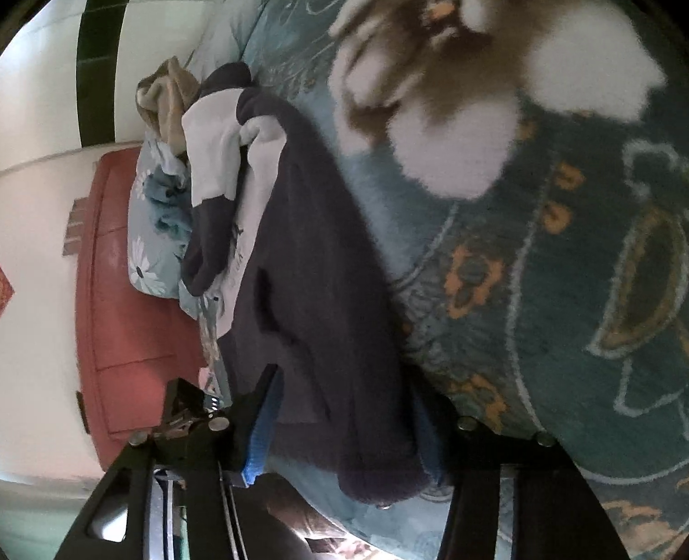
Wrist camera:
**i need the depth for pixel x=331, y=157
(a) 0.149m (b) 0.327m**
(a)

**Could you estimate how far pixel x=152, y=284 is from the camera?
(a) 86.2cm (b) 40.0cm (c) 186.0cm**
(a)

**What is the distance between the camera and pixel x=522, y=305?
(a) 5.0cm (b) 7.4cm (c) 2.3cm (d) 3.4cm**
(b)

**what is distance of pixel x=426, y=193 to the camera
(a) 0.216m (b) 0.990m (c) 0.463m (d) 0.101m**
(d)

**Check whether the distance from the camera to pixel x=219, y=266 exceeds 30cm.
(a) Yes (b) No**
(a)

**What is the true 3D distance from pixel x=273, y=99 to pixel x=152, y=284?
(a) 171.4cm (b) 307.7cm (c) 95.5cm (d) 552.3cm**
(c)

